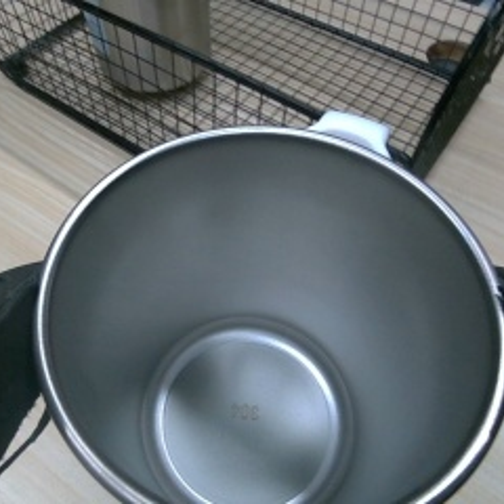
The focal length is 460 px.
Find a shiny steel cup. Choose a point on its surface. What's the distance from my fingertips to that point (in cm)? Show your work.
Where the fingertips would meet: at (253, 278), depth ≈ 11.2 cm
Shiny steel cup: at (271, 343), depth ≈ 12.8 cm
Forward = object depth - fingertip depth = 12.8 - 11.2 = 1.6 cm
Right of the fingertips ≈ 0.6 cm
Down from the fingertips ≈ 1.9 cm
Total distance = √(forward² + right² + down²) = √(1.6² + 0.6² + 1.9²) = 2.6 cm
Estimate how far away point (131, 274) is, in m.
0.10
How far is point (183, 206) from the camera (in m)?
0.10
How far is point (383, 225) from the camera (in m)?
0.10
